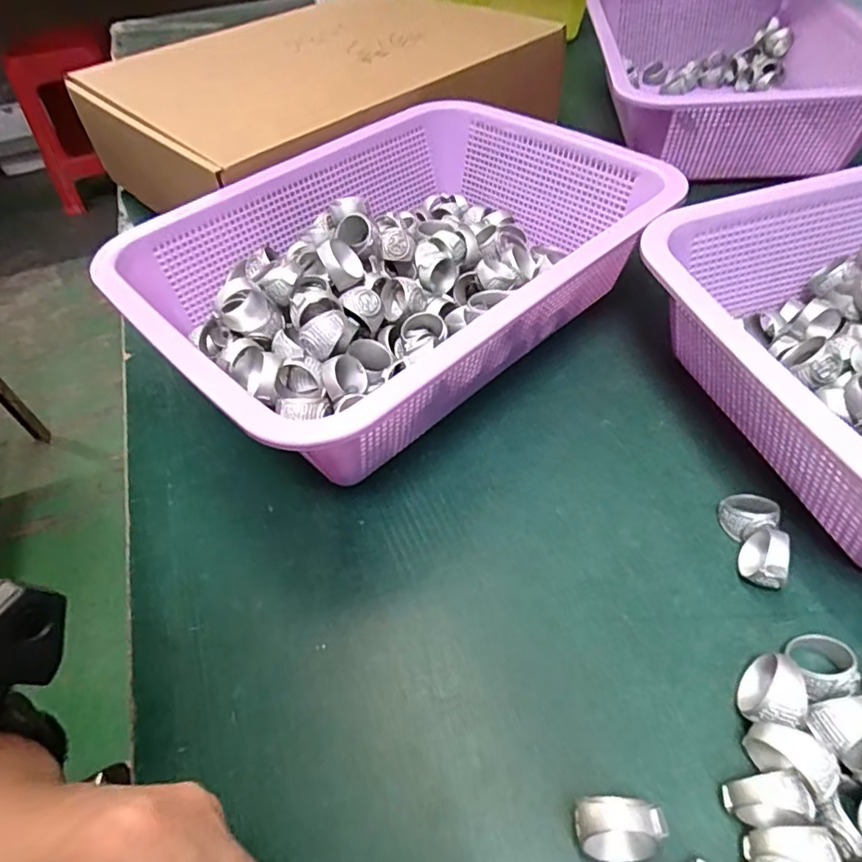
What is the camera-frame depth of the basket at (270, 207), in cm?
37.2
